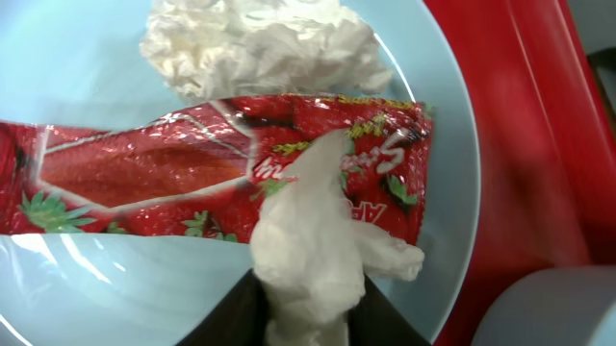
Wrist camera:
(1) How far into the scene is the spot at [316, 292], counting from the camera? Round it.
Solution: 7 centimetres
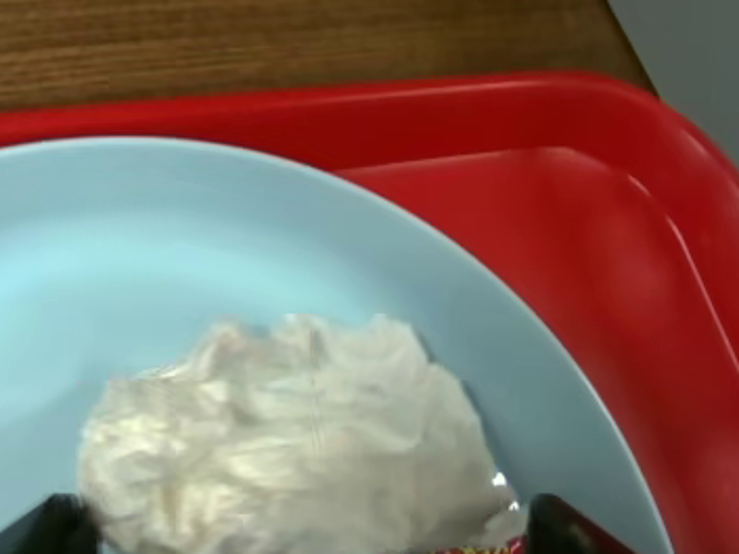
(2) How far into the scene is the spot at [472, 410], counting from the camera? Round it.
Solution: 13 centimetres
